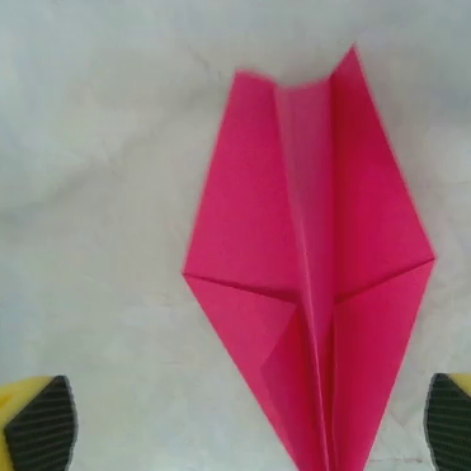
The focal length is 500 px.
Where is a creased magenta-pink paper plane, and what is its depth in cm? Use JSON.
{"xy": [311, 260], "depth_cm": 21.3}
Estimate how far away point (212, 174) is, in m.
0.234
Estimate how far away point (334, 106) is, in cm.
22.2
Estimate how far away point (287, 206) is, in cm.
22.6
